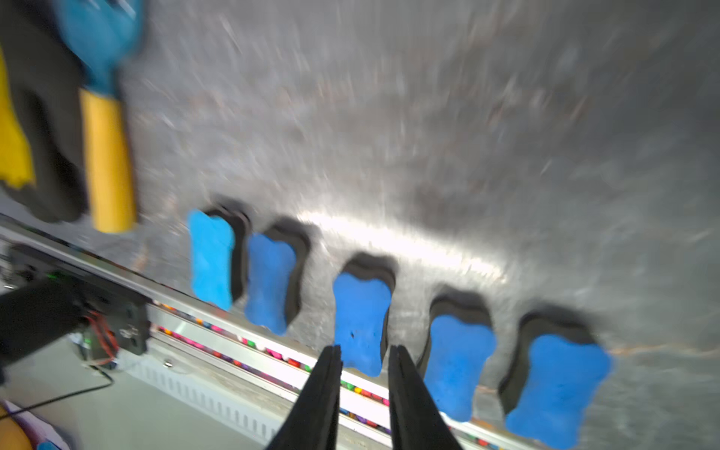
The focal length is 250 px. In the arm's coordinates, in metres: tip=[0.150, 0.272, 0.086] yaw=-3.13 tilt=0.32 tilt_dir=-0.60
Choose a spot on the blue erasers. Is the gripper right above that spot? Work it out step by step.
Blue erasers: at (362, 320)
Going straight down, the gripper lands at: (395, 265)
Gap right in the image ≈ -0.017 m
Gap up in the image ≈ -0.030 m
Image right, in the arm's axes = (cos(yaw), sin(yaw)) = (cos(-3.13), sin(-3.13)) = (-1.000, -0.012)
Image up, in the arm's axes = (-sin(yaw), cos(yaw)) = (0.012, -1.000)
Move = gap right × image right + gap up × image up = -0.017 × (-1.000, -0.012) + (-0.030) × (0.012, -1.000) = (0.017, 0.030) m
Target = tip + move = (0.150, 0.272) + (0.017, 0.030) = (0.167, 0.302) m
Distance to move = √(0.017² + 0.030²) = 0.034 m
Lined up (within 0.02 m)? 0.034 ≥ 0.02, so no
